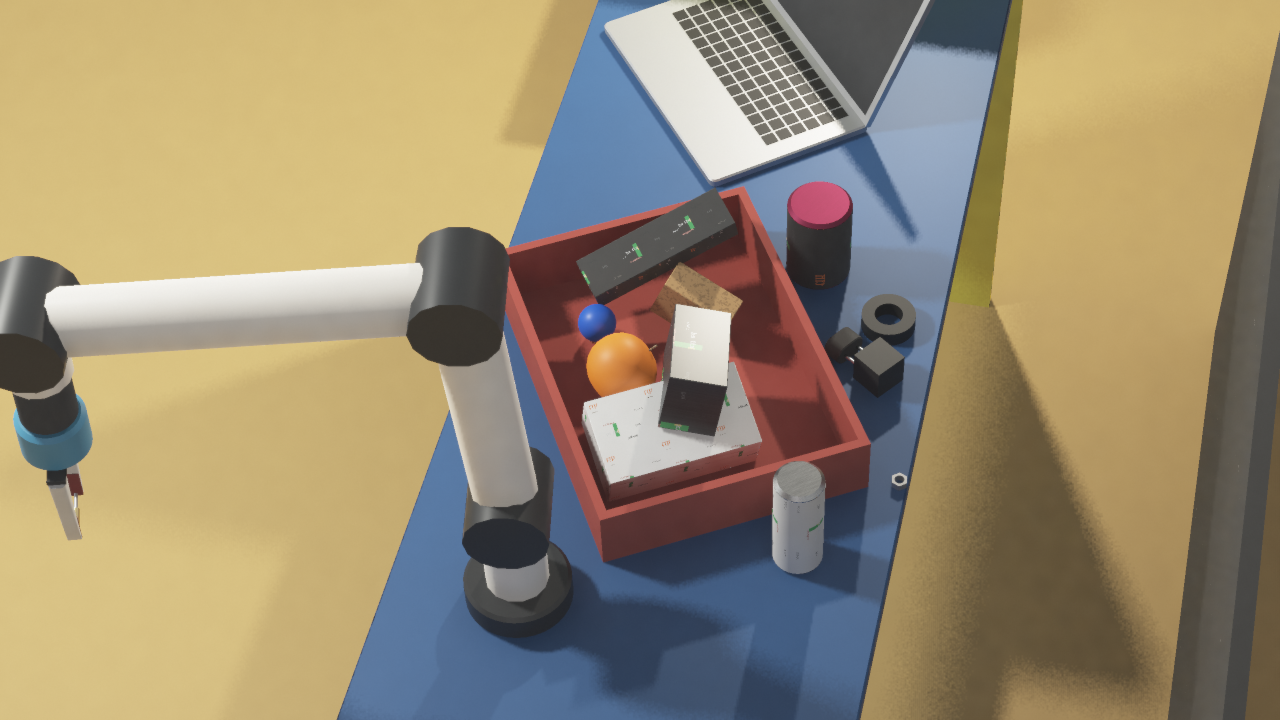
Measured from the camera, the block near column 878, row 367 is 2.78 m away.
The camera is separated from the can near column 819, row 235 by 2.83 m.
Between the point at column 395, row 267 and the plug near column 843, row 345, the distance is 0.70 m.
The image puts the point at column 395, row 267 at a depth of 2.28 m.
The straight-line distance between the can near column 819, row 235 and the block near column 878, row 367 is 0.17 m.
